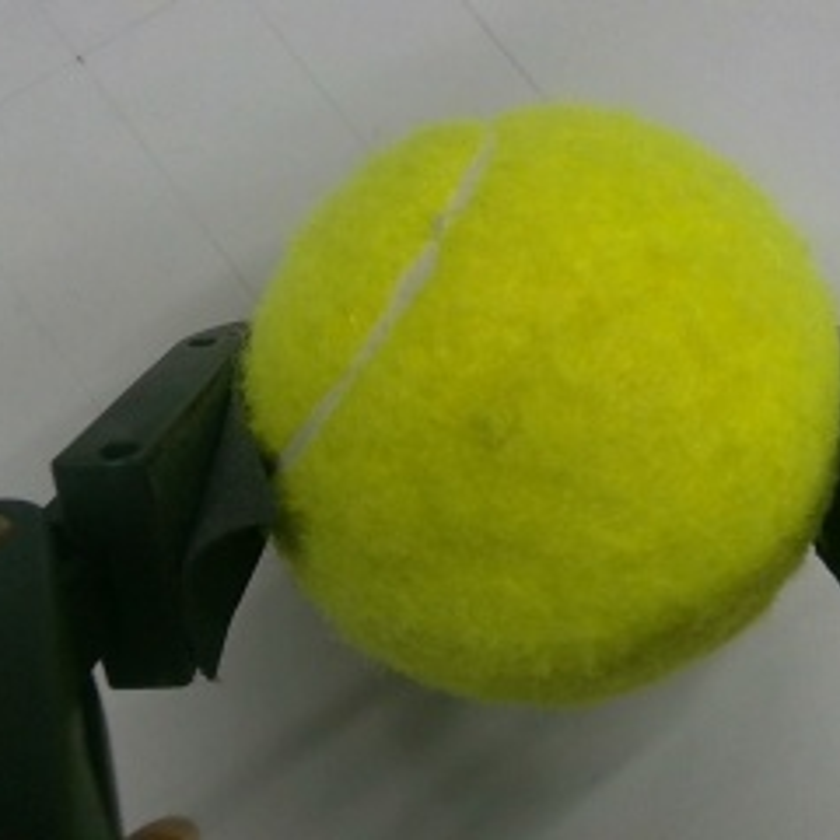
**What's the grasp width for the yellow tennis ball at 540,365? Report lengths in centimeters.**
Just about 5.1 centimeters.

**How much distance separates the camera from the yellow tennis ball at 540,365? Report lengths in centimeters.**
5.7 centimeters from the camera.

